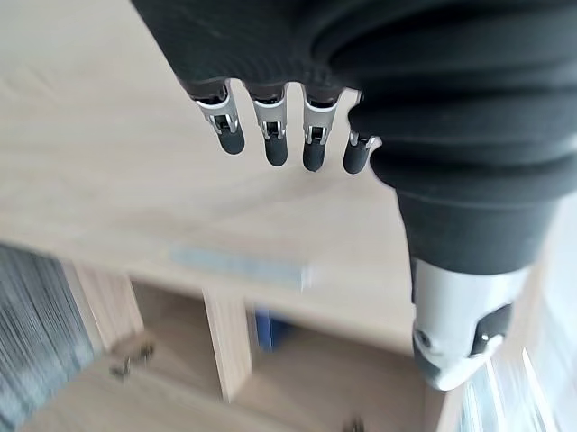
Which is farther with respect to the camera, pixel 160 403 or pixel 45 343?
pixel 45 343

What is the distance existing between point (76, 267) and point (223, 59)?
775 mm

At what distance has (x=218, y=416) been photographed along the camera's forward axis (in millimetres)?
535

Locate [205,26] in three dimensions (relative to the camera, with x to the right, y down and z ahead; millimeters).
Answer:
(-22, -50, 70)

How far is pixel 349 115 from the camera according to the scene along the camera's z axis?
0.069m

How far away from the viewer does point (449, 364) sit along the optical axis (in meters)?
0.094

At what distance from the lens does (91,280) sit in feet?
2.243

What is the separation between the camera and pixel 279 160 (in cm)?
20.0

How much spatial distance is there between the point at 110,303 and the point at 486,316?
85.4 cm

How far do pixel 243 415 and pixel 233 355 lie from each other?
0.106 metres

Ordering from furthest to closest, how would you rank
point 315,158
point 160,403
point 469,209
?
1. point 160,403
2. point 315,158
3. point 469,209

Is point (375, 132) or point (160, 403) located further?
point (160, 403)

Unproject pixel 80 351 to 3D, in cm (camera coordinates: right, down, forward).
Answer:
(-54.3, 30.6, 71.4)

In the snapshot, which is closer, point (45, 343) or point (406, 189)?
point (406, 189)

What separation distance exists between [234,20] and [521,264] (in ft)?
0.285

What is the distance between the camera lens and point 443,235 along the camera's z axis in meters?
0.069

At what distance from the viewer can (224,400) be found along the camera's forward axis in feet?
1.830

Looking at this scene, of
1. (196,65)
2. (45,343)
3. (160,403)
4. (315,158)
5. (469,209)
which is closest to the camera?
(469,209)

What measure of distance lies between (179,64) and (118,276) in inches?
31.59

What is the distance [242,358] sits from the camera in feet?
1.992

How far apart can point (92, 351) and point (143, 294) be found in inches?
6.84

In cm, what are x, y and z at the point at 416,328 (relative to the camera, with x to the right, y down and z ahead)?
(4.1, 3.3, 9.6)

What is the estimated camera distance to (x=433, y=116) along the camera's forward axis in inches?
2.11
